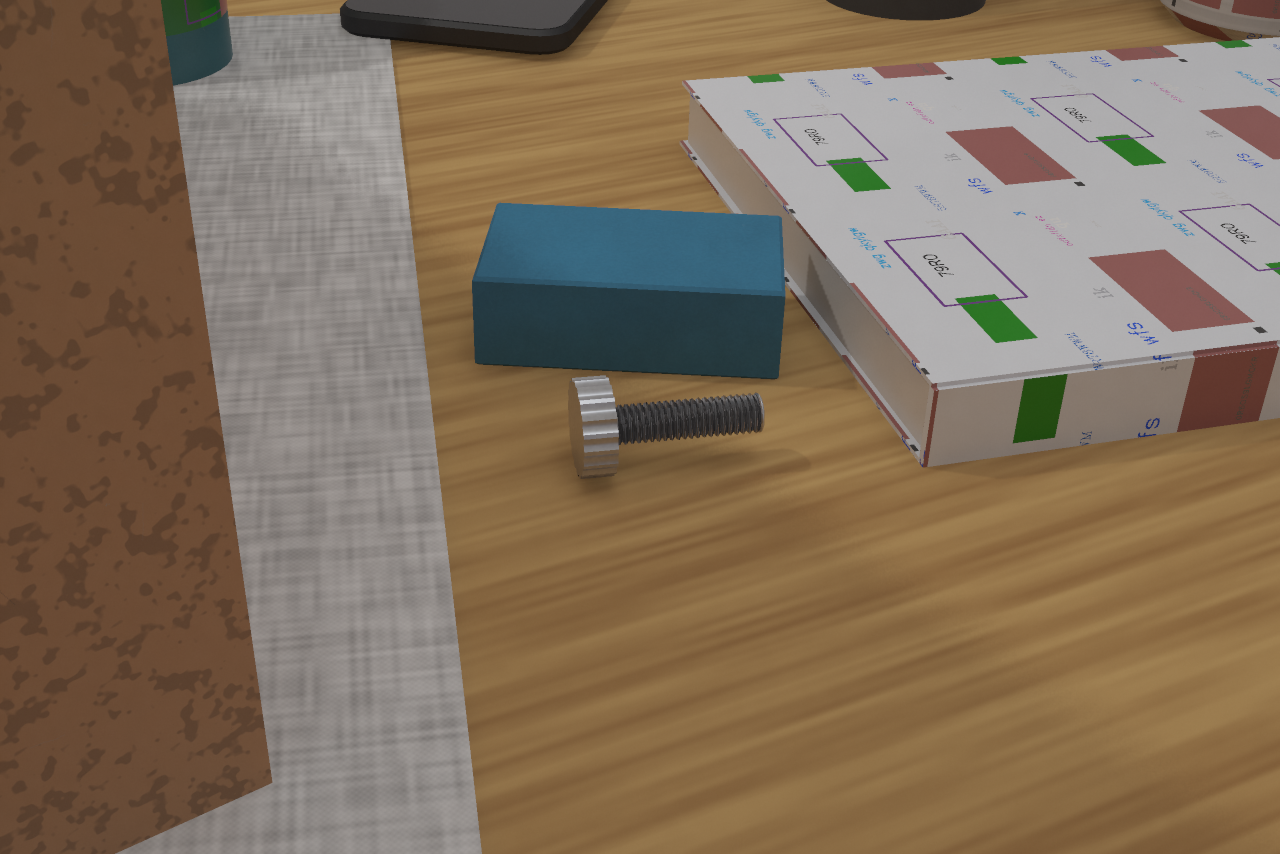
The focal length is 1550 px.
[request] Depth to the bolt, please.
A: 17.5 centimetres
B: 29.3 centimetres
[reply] B
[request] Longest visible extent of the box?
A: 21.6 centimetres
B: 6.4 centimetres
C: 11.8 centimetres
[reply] B
